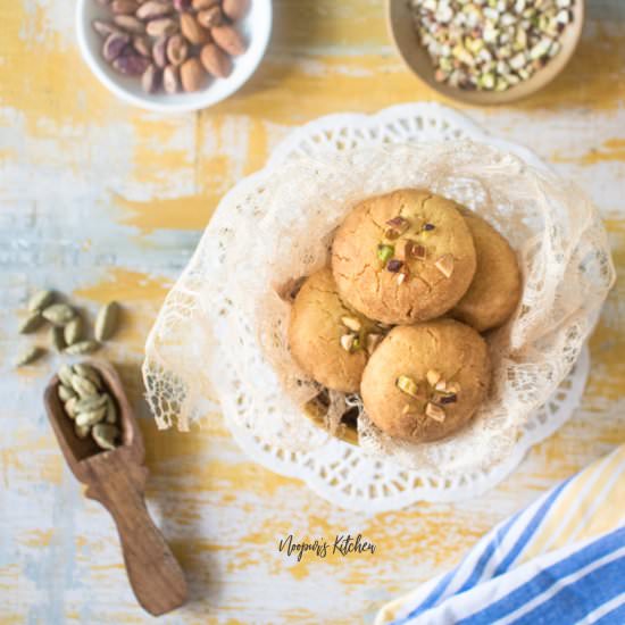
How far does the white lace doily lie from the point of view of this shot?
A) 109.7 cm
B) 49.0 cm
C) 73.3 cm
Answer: B
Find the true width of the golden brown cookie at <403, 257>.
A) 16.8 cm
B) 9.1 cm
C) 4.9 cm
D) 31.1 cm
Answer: C
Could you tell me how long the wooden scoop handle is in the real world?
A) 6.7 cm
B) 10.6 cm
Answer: A
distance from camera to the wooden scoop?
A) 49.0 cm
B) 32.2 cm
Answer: A
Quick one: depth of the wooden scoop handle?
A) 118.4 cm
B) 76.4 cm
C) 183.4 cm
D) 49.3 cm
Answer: D
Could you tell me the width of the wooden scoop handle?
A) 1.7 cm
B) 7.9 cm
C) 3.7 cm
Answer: A
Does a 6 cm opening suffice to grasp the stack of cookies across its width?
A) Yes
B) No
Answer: B
